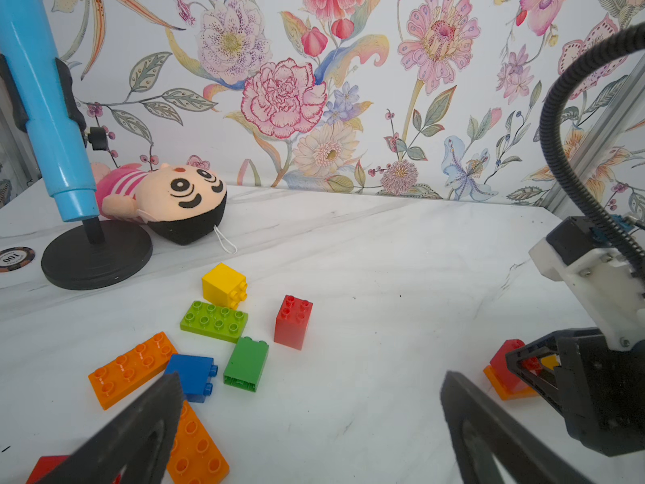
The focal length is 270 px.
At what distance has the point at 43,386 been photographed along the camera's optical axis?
221 millimetres

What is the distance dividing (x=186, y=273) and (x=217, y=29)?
35.2cm

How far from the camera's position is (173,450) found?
0.646 feet

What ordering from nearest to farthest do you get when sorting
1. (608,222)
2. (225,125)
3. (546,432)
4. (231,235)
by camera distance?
(608,222) → (546,432) → (231,235) → (225,125)

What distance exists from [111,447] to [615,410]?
0.853ft

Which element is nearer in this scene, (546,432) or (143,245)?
(546,432)

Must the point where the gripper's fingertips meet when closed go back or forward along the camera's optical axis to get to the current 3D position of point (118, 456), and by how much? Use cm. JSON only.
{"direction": "back", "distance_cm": 3.1}

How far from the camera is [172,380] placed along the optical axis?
0.090 meters

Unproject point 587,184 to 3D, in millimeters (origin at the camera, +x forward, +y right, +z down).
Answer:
(714, 675, -139)

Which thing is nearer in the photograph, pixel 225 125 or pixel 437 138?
pixel 225 125

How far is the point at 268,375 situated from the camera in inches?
10.44

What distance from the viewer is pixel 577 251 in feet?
0.671

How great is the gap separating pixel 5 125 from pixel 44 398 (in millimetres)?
459

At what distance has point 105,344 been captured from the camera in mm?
256

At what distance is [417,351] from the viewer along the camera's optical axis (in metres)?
0.320

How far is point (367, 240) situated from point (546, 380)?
282mm

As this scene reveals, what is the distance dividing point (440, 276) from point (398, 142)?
0.301 metres

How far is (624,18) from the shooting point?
0.545m

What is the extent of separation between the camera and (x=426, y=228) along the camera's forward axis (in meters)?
0.541

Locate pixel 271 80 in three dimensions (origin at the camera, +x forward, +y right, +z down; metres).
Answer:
(0.463, -0.090, -0.264)

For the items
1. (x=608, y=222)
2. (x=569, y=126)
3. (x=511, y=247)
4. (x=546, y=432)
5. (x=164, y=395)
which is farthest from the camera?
(x=569, y=126)

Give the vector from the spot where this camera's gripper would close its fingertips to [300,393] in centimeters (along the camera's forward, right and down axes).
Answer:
(16.3, -1.8, 8.5)

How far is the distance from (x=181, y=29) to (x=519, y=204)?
2.893 feet

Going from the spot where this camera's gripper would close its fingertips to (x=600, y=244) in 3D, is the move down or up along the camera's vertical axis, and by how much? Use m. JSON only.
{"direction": "up", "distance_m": 0.047}

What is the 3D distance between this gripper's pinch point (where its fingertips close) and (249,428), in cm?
17.5

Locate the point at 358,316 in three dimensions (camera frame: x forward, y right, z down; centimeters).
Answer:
(34.2, 4.4, 8.7)

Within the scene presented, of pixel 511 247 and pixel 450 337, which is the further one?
pixel 511 247
